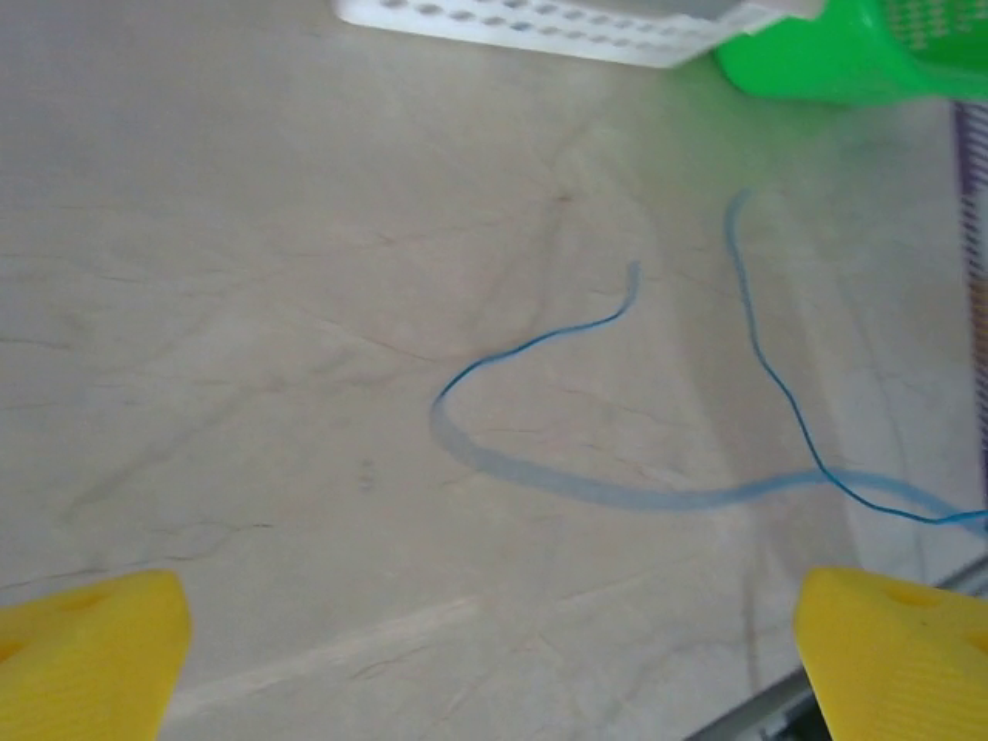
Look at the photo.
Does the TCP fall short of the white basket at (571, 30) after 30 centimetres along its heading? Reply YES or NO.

NO

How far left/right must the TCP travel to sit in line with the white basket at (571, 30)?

Right by 1.4 inches

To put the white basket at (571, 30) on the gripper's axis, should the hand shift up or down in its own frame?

Up

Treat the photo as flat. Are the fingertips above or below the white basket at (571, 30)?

Below

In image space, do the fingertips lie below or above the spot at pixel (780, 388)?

Below

